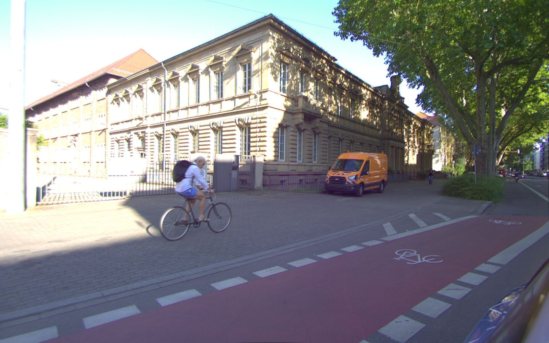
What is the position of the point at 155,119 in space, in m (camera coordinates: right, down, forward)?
(-10.67, -4.38, 26.24)

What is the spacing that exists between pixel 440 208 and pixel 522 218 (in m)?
2.82

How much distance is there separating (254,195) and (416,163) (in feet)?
141

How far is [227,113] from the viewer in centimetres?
1990

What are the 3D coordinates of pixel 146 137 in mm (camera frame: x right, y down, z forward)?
(-11722, -2760, 26825)

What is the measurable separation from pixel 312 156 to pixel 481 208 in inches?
459

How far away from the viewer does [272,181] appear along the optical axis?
58.0 feet

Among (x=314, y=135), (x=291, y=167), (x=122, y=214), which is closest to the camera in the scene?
(x=122, y=214)

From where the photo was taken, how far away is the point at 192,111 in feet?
74.0

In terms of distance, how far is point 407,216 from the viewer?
31.0ft

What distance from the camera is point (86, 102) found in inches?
1478

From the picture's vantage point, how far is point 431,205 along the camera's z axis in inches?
483

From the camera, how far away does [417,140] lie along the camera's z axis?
48839 mm

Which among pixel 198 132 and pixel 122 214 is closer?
pixel 122 214

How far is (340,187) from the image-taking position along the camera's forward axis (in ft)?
50.2

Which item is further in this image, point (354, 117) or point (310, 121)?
point (354, 117)

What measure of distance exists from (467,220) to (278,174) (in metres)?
11.1

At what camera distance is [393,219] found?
8818 mm

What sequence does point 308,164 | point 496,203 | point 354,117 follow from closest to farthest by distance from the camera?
point 496,203, point 308,164, point 354,117

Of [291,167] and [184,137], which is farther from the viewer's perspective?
[184,137]

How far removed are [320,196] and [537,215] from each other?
804 cm

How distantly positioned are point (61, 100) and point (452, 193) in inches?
2045

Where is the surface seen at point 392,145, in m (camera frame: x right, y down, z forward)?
(15.52, -2.79, 36.33)
